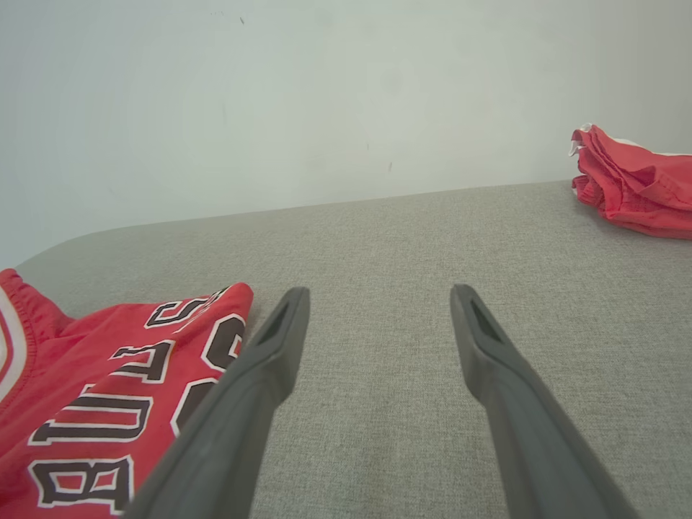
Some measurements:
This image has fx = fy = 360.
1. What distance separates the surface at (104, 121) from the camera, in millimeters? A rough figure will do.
711 mm, roughly.
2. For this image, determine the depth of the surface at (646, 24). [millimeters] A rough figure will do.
The surface at (646, 24) sits about 433 mm away.
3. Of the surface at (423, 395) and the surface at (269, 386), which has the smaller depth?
Going with the surface at (269, 386).
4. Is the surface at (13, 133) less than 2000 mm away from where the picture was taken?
Yes.
